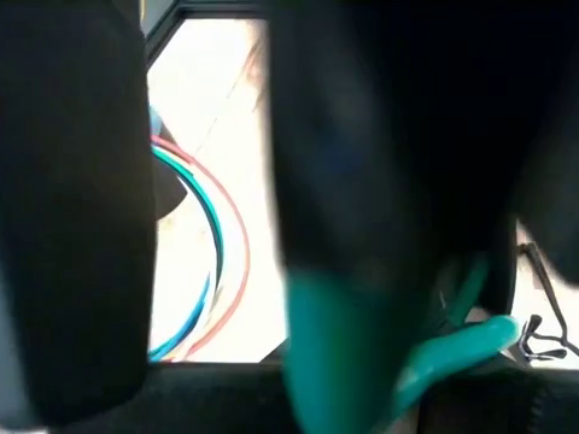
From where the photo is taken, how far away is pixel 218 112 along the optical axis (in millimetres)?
492

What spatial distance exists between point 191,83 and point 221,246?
280mm

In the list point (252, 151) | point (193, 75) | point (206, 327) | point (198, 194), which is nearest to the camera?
point (206, 327)

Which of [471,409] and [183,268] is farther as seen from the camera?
[183,268]

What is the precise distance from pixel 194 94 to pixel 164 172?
0.179 meters

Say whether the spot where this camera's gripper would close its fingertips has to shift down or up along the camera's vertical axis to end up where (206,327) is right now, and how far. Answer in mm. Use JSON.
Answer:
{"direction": "down", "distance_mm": 73}

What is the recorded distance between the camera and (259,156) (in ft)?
1.435

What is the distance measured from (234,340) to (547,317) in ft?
0.811

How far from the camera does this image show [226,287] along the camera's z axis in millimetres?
347

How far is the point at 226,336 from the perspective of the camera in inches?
13.04

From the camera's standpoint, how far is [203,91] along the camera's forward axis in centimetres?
52.2

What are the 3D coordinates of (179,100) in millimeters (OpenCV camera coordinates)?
(-143, -152, 520)

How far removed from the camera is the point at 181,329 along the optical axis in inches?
13.08

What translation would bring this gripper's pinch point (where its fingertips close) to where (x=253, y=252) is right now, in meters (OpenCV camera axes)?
(-0.051, 0.013, 0.263)

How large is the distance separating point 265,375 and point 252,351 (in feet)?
0.990

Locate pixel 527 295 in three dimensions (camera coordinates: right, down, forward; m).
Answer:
(0.189, 0.063, 0.295)

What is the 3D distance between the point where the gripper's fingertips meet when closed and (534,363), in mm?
231

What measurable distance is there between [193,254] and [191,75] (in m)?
0.286

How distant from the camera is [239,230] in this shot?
1.269ft

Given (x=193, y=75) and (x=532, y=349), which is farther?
(x=193, y=75)

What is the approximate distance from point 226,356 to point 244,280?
0.065m

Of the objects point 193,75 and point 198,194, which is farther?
point 193,75

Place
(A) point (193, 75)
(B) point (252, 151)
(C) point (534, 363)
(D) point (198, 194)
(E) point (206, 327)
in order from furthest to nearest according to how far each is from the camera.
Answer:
(A) point (193, 75) > (B) point (252, 151) > (D) point (198, 194) > (E) point (206, 327) > (C) point (534, 363)

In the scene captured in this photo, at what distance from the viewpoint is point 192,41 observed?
592mm

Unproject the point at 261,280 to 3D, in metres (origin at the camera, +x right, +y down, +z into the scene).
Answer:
(-0.025, 0.057, 0.353)

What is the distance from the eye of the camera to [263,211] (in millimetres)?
394

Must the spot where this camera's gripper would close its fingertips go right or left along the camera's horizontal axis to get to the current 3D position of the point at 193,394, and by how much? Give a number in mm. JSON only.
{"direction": "left", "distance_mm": 26}
